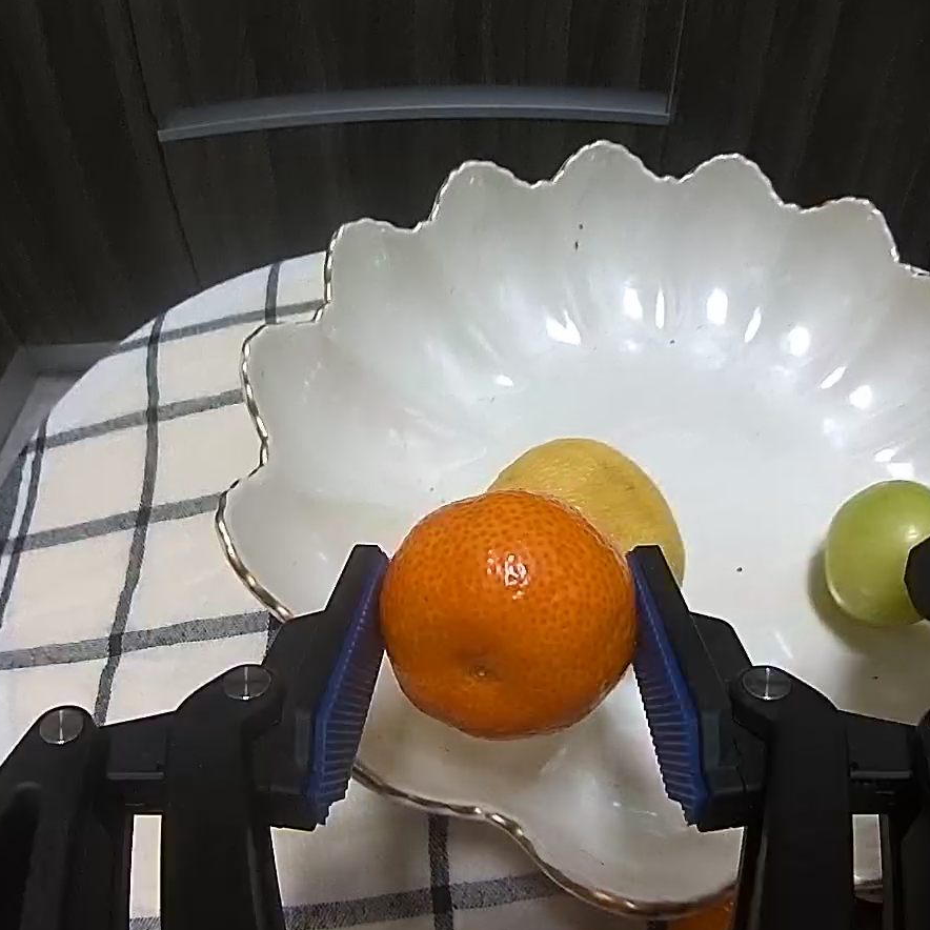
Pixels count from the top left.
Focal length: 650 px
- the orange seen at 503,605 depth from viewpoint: 3.8 inches
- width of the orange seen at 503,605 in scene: 1.7 inches
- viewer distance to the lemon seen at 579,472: 6.7 inches
